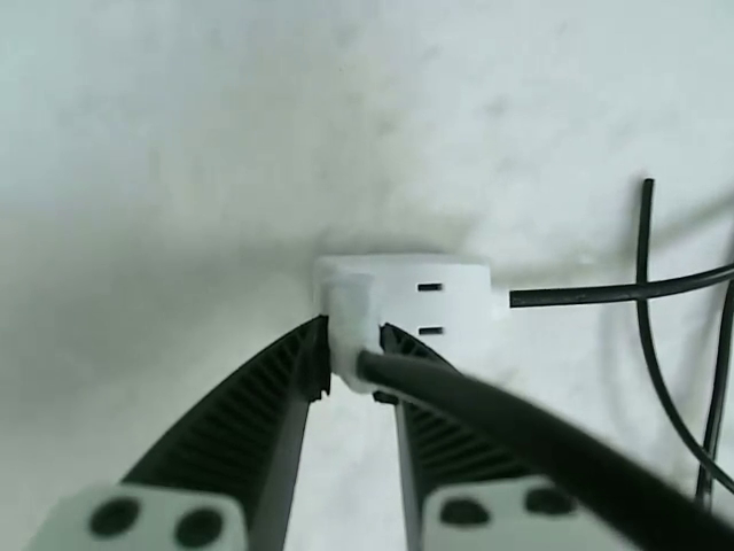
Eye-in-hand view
Input: Depth of the plug at column 349, row 308 from the viewer? (Unit: centimetres) Leave out the unit.
Output: 12.0
Input: Depth of the outlet socket at column 447, row 281 from the viewer? (Unit: centimetres) Leave out the unit.
Output: 14.3
Input: Depth of point column 335, row 311 from the viewer? (Unit: centimetres) Leave out the unit.
Output: 12.2
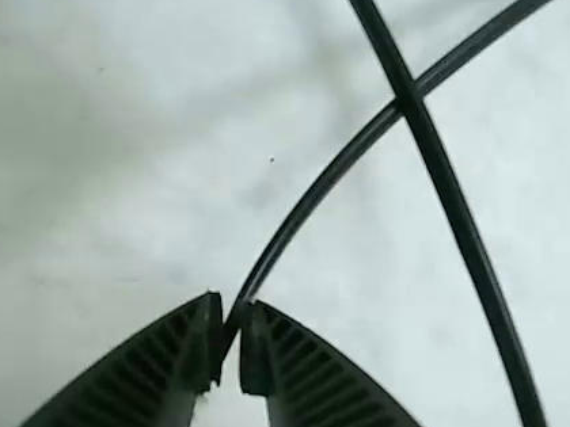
Input: Depth of point column 557, row 252 from the viewer? (Unit: centimetres) Leave out the unit.
Output: 17.1
Input: Depth of point column 59, row 157 from the viewer? (Unit: centimetres) Leave out the unit.
Output: 14.6
Input: Depth of point column 467, row 254 from the viewer? (Unit: centimetres) Leave out the unit.
Output: 16.6
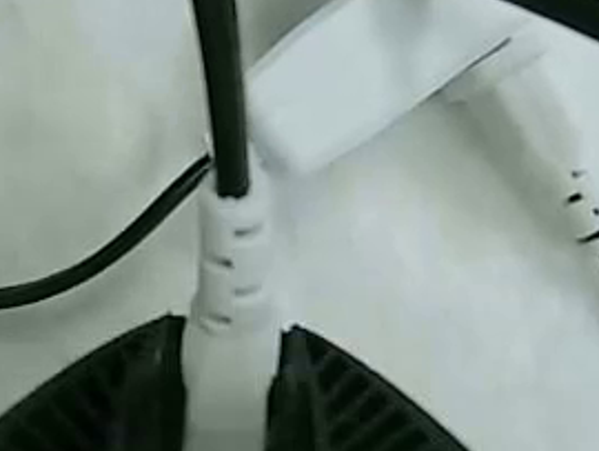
Input: Depth of point column 438, row 169 from the viewer? (Unit: centimetres) Leave out the unit.
Output: 17.8
Input: Depth of point column 189, row 205 from the viewer? (Unit: centimetres) Leave out the unit.
Output: 18.1
Input: Depth of point column 163, row 209 from the viewer? (Unit: centimetres) Leave out the unit.
Output: 17.6
